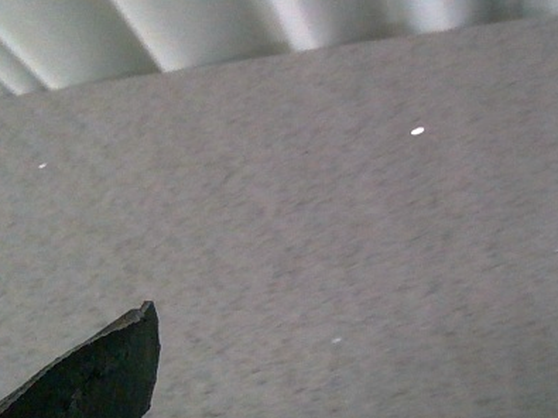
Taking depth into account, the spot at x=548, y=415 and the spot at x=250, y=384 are 16.3 cm apart.
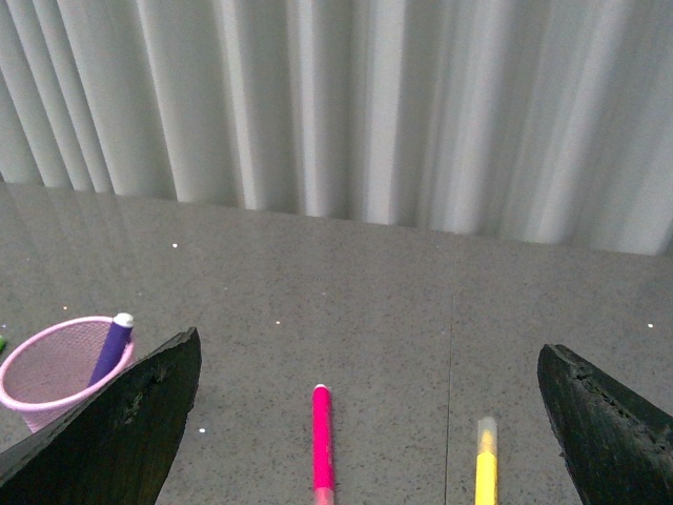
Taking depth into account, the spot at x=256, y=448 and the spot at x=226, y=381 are 8.2 cm apart.
